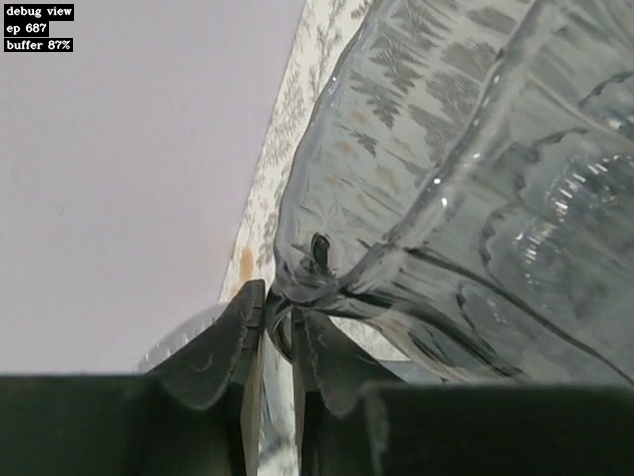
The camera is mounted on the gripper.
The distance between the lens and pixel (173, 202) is 38.7 centimeters.
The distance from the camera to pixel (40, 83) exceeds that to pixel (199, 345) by 20.9 centimeters.
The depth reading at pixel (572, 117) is 16.9 centimeters.
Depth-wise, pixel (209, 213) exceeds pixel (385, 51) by 15.6 centimeters.
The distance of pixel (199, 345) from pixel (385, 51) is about 20.0 centimeters.
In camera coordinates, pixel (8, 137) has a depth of 31.2 centimeters.
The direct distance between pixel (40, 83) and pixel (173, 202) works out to 12.4 centimeters.
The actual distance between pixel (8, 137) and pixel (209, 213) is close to 15.3 centimeters.
